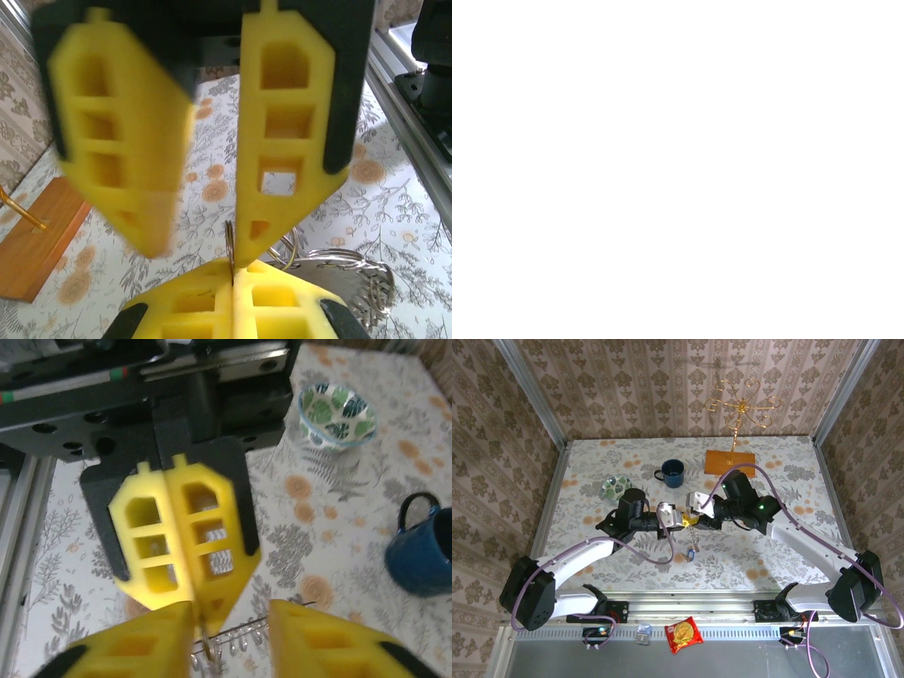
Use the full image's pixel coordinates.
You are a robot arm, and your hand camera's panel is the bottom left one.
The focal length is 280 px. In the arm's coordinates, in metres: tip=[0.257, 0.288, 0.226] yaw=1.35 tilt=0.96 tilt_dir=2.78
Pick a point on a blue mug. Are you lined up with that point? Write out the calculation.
Blue mug: at (424, 555)
Spot straight below the gripper: (230, 614)
Error right in the picture ~ 0.244 m
Error up in the picture ~ 0.080 m
Picture right, in the arm's axes = (cos(yaw), sin(yaw)) = (cos(1.35), sin(1.35)) = (0.219, 0.976)
Picture up, in the arm's axes = (-sin(yaw), cos(yaw)) = (-0.976, 0.219)
Move = error right * picture right + error up * picture up = 0.244 * (0.219, 0.976) + 0.080 * (-0.976, 0.219) = (-0.025, 0.256) m
New position = tip + move = (0.257, 0.288) + (-0.025, 0.256) = (0.232, 0.544) m
Distance to move = sqrt((-0.025)**2 + 0.256**2) = 0.257 m
Lined up (within 0.02 m)? 0.257 >= 0.02, so no
